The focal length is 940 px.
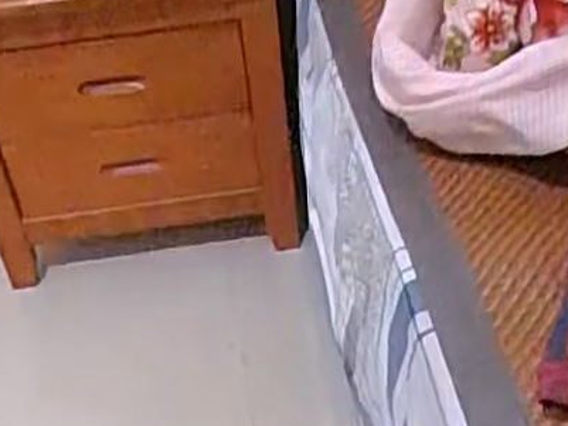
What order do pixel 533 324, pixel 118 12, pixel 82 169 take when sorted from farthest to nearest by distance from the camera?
pixel 82 169, pixel 118 12, pixel 533 324

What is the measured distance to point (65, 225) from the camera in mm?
1574

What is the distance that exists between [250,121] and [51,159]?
0.34 metres

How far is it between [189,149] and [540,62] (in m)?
0.77

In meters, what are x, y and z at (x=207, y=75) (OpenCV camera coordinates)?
(-0.110, -0.196, 1.353)

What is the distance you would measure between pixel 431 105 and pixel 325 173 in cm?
22.1

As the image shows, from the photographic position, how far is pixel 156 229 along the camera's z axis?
1560 millimetres

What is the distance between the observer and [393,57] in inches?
32.99

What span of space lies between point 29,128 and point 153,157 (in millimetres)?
195

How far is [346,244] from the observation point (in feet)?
3.19

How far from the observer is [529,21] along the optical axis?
2.682ft

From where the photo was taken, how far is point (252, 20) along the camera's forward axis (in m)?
1.29

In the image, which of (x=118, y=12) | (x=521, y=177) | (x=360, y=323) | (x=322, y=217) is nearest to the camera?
(x=521, y=177)

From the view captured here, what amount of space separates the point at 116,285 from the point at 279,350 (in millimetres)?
297

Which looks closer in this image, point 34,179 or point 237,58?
point 237,58

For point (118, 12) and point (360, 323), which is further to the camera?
point (118, 12)

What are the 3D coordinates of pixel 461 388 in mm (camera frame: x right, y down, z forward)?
(133, 133, 707)

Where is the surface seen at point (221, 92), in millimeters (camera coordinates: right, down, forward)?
(-91, -176, 1383)

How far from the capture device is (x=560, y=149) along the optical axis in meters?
0.77

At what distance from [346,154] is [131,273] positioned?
0.73 m

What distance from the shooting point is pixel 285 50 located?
1.31m

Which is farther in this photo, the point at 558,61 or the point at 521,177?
the point at 521,177

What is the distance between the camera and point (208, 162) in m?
1.47
